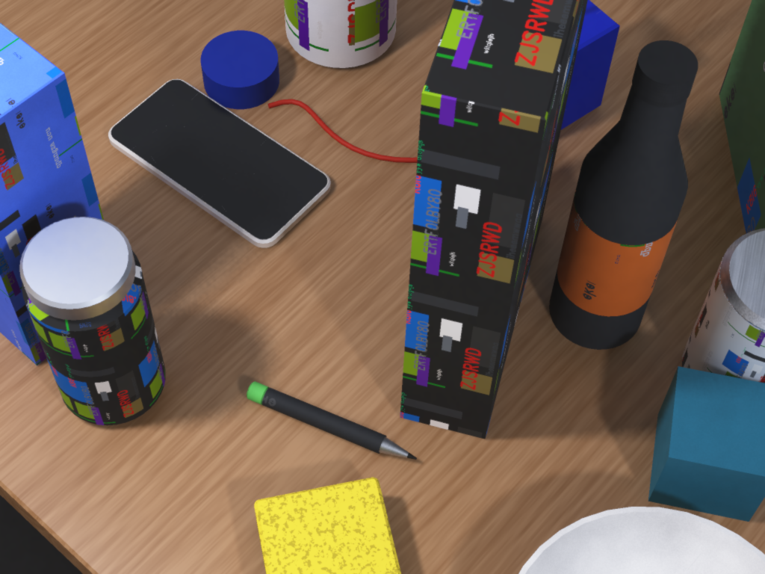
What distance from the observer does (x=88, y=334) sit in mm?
696

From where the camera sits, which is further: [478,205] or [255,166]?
[255,166]

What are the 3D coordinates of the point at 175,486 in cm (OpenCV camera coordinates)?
(-12.2, 11.8, 76.8)

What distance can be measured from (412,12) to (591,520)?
44.2 cm

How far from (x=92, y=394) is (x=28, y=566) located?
0.97 m

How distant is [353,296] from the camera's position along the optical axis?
84.4 centimetres

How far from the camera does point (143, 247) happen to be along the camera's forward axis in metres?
0.86

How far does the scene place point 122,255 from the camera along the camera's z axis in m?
0.69

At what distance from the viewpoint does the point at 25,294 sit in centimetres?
70.2

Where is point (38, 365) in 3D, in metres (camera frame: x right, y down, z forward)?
(-0.214, 0.049, 0.811)

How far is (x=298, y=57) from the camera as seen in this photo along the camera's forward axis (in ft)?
3.14

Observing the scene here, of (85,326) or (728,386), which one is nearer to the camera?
(85,326)

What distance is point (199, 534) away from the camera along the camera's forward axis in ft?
2.47

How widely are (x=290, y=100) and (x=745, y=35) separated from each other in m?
0.32

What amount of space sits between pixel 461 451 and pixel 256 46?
1.107 feet

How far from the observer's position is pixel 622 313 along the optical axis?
0.79 metres

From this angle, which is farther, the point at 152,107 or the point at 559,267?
the point at 152,107
